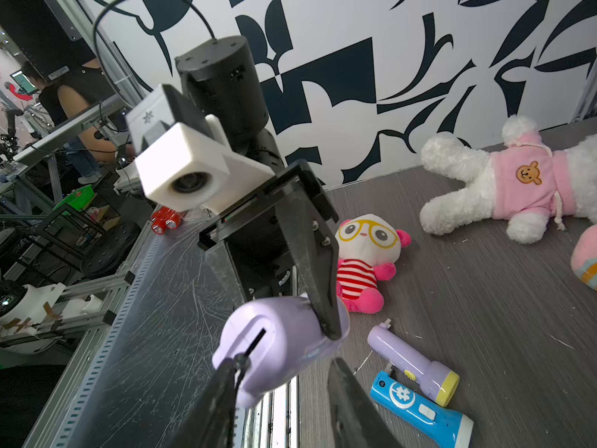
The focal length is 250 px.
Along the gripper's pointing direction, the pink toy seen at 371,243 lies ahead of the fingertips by thirty-three centimetres.
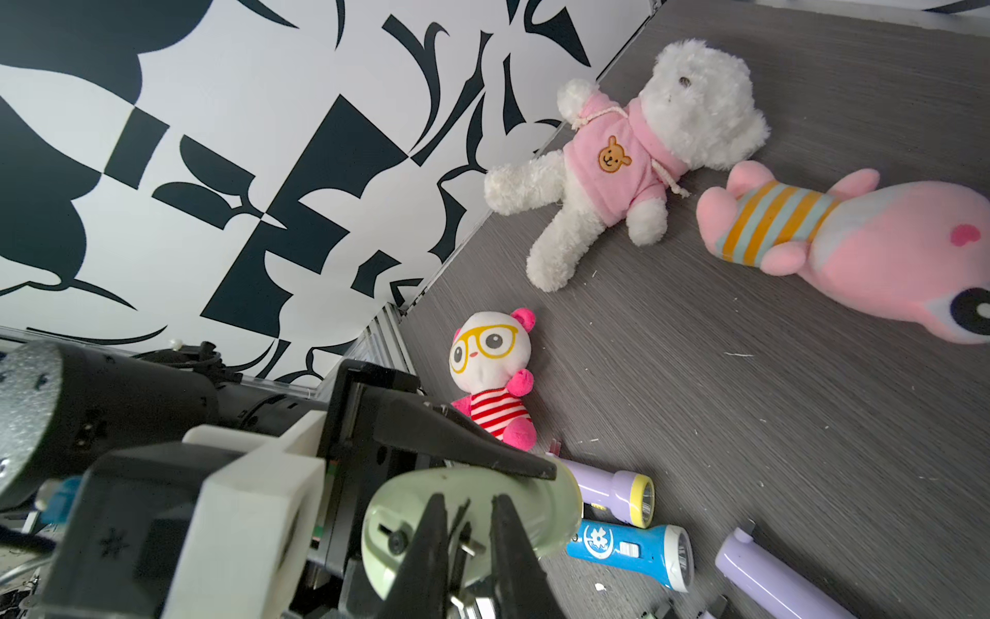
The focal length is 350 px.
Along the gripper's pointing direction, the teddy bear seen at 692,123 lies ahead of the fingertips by thirty-five centimetres.
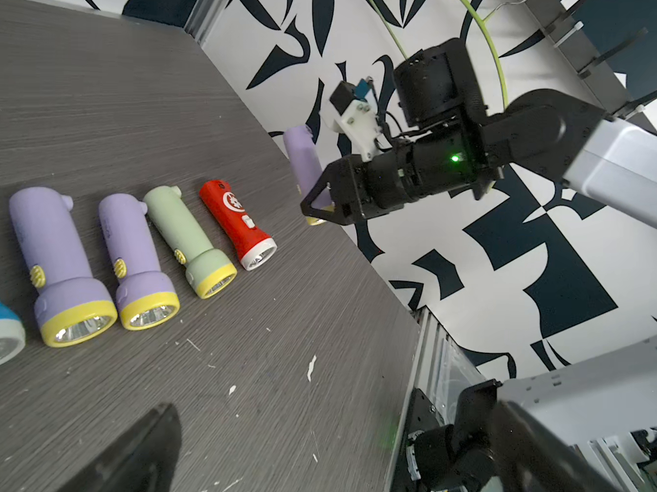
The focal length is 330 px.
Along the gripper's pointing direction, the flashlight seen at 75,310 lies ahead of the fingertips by twelve centimetres.
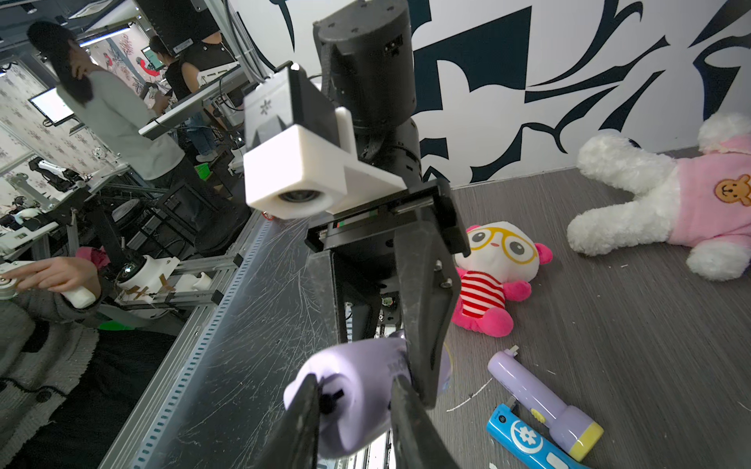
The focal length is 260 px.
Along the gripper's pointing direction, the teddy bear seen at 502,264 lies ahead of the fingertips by twenty-nine centimetres.
